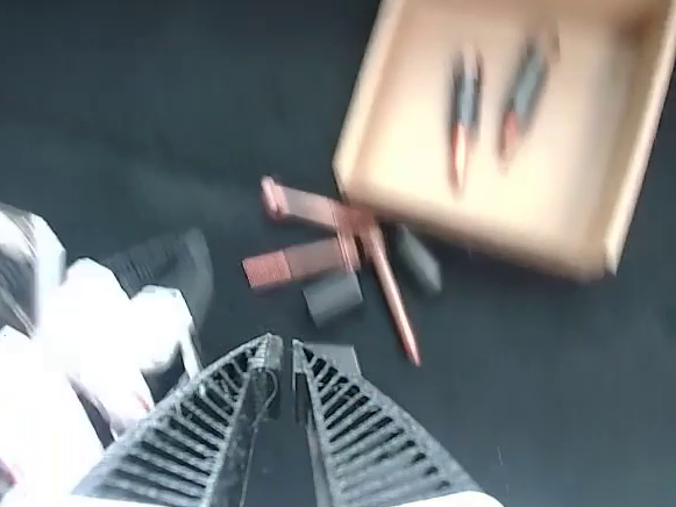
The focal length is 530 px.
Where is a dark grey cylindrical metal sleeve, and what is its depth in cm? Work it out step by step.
Location: (335, 295)
Endpoints: (309, 307), (359, 282)
Size in pixels = √((359 − 309)² + (307 − 282)²) = 56 px
Actual size ≈ 3.5 cm
Distance from the camera = focal length × actual size / size in pixels = 530 × 3.5 / 56 = 33.1 cm
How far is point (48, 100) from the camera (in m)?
0.403
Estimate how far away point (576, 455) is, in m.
0.289
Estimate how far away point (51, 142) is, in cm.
39.8
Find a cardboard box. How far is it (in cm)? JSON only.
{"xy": [555, 214], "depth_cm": 30.9}
